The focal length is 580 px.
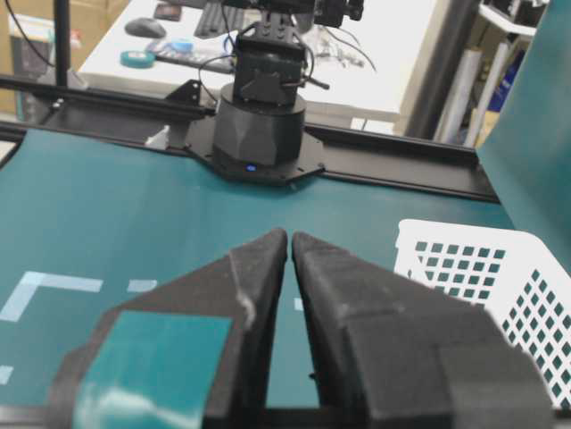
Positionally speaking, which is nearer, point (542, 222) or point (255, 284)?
point (255, 284)

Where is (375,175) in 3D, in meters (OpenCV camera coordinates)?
(0.145, -0.074, 0.901)

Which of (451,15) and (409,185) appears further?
(451,15)

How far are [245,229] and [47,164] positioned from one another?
277 millimetres

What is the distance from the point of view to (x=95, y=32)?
2.354 meters

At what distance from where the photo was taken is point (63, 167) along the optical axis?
749mm

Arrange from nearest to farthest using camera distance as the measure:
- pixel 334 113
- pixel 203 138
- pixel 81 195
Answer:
1. pixel 81 195
2. pixel 203 138
3. pixel 334 113

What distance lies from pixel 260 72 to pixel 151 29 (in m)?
0.849

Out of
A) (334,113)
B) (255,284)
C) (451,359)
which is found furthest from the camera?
(334,113)

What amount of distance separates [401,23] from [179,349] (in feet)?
11.261

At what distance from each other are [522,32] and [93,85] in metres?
2.761

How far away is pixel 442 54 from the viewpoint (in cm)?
309.0

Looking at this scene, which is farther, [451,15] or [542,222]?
[451,15]

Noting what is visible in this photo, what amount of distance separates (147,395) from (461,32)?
3.267 m

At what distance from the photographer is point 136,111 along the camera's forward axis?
948 millimetres

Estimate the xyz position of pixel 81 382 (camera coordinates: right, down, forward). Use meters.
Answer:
(-0.027, 0.022, 0.079)

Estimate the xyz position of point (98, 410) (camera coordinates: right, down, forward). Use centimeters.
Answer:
(-2.5, 2.5, 7.8)

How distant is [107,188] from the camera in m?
0.724

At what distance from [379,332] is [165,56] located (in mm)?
1388

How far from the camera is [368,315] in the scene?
0.093 metres

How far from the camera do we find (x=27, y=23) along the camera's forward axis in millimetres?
2392

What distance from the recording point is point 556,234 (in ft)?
2.403

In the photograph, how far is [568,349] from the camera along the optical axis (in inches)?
18.85
